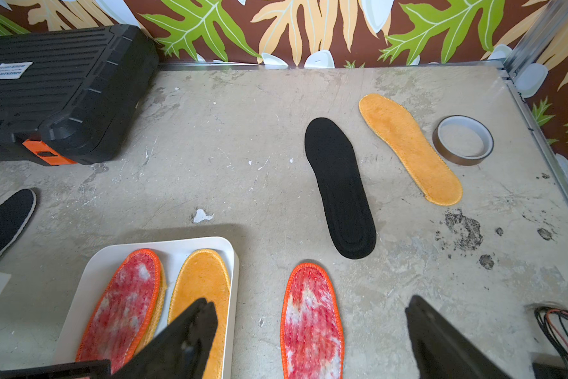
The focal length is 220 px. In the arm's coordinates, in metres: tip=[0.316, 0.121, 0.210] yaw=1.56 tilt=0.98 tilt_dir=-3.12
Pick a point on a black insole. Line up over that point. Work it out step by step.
Black insole: at (340, 190)
Going straight down, the gripper lands at: (316, 315)
Offset right in the image ≈ 0.039 m
Offset up in the image ≈ 0.156 m
Image right, in the arm's axes = (cos(yaw), sin(yaw)) = (cos(1.56), sin(1.56)) = (0.011, 1.000)
Image up, in the arm's axes = (-sin(yaw), cos(yaw)) = (-1.000, 0.011)
Move = offset right × image right + offset up × image up = 0.039 × (0.011, 1.000) + 0.156 × (-1.000, 0.011) = (-0.156, 0.041) m
Target = tip + move = (0.316, 0.121) + (-0.156, 0.041) = (0.160, 0.162) m
Length of the move = √((-0.156)² + 0.041²) = 0.161 m
Already lined up (within 0.02 m)? 0.161 ≥ 0.02, so no
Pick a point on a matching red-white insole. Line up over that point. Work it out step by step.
Matching red-white insole: at (311, 340)
Going straight down, the gripper lands at: (316, 315)
Offset right in the image ≈ -0.007 m
Offset up in the image ≈ -0.024 m
Image right, in the arm's axes = (cos(yaw), sin(yaw)) = (cos(1.56), sin(1.56)) = (0.011, 1.000)
Image up, in the arm's axes = (-sin(yaw), cos(yaw)) = (-1.000, 0.011)
Move = offset right × image right + offset up × image up = -0.007 × (0.011, 1.000) + (-0.024) × (-1.000, 0.011) = (0.024, -0.007) m
Target = tip + move = (0.316, 0.121) + (0.024, -0.007) = (0.340, 0.114) m
Length of the move = √(0.024² + (-0.007)²) = 0.025 m
Already lined up (within 0.02 m)? 0.025 ≥ 0.02, so no
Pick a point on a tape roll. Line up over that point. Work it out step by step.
Tape roll: at (463, 140)
Going straight down, the gripper lands at: (316, 315)
Offset right in the image ≈ 0.253 m
Offset up in the image ≈ 0.243 m
Image right, in the arm's axes = (cos(yaw), sin(yaw)) = (cos(1.56), sin(1.56)) = (0.011, 1.000)
Image up, in the arm's axes = (-sin(yaw), cos(yaw)) = (-1.000, 0.011)
Move = offset right × image right + offset up × image up = 0.253 × (0.011, 1.000) + 0.243 × (-1.000, 0.011) = (-0.240, 0.256) m
Target = tip + move = (0.316, 0.121) + (-0.240, 0.256) = (0.076, 0.377) m
Length of the move = √((-0.240)² + 0.256²) = 0.351 m
Already lined up (within 0.02 m)? 0.351 ≥ 0.02, so no
